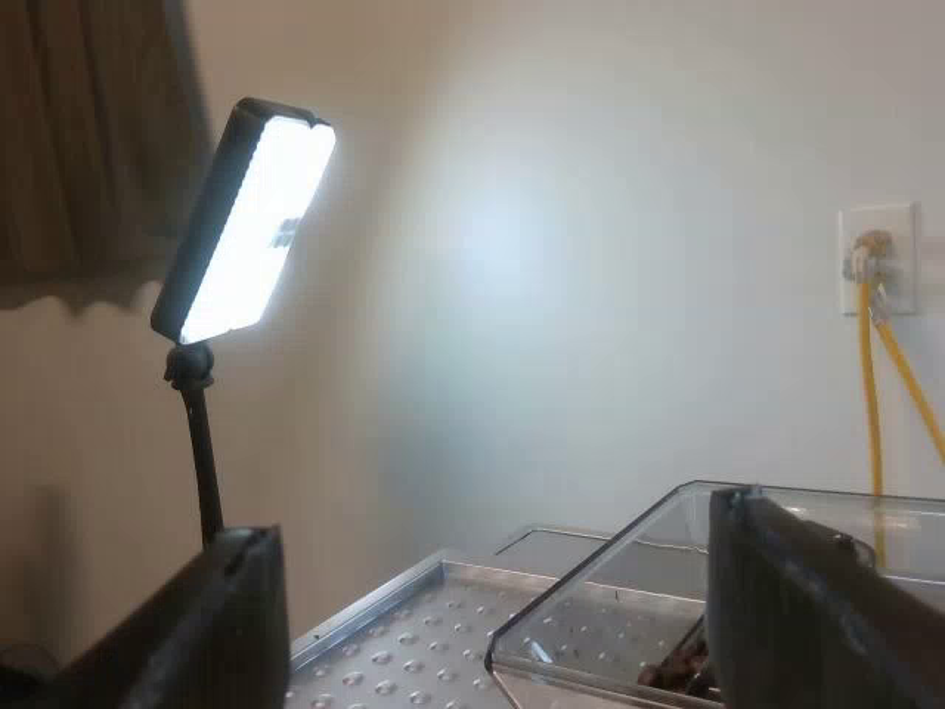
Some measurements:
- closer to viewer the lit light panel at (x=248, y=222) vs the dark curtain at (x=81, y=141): lit light panel
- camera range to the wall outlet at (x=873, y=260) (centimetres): 98.9
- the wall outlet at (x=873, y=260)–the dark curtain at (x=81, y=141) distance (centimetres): 142.8
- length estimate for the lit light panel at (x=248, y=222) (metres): 0.294
